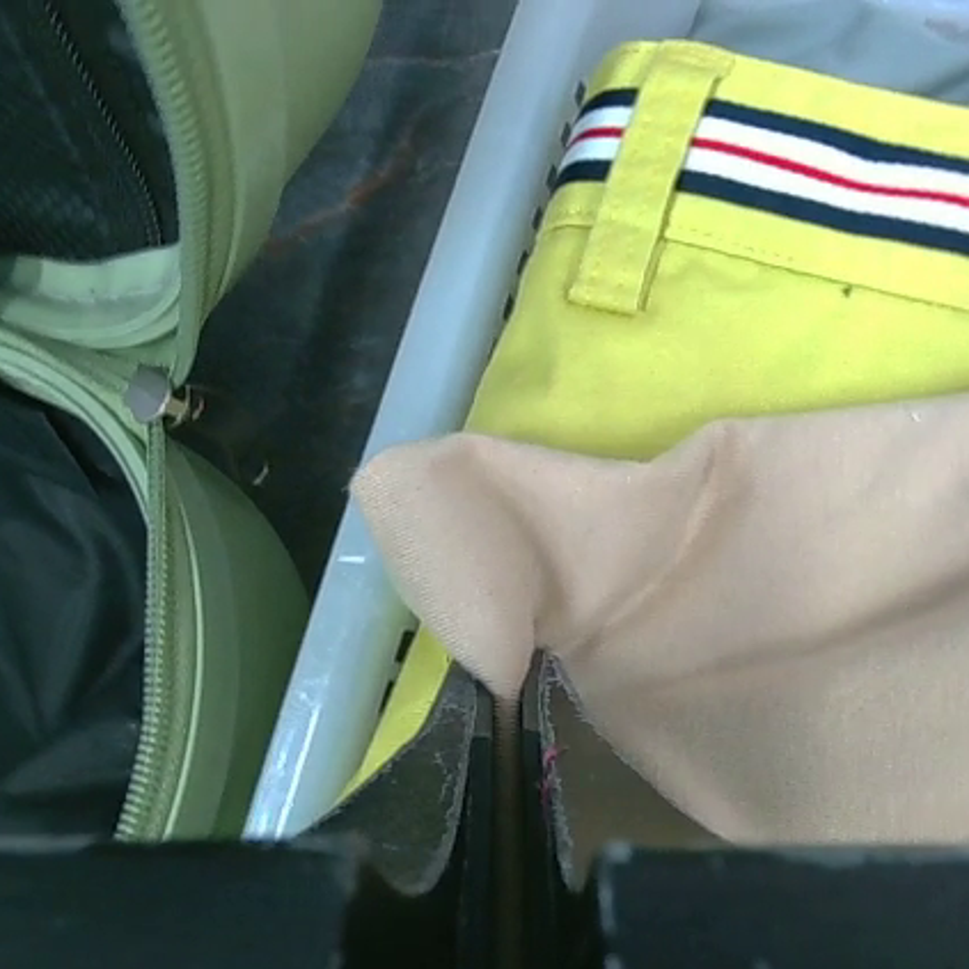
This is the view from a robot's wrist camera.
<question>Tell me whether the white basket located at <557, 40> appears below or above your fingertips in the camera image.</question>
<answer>Above</answer>
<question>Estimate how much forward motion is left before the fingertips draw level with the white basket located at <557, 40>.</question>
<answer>About 116 mm</answer>
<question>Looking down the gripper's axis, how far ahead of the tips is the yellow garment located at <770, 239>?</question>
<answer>About 58 mm</answer>
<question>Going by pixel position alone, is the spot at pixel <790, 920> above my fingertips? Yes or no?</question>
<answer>No</answer>
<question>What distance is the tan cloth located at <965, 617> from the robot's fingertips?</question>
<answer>About 73 mm</answer>
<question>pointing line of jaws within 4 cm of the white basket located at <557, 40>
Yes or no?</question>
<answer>No</answer>
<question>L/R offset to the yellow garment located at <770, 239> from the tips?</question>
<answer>44 mm to the right</answer>
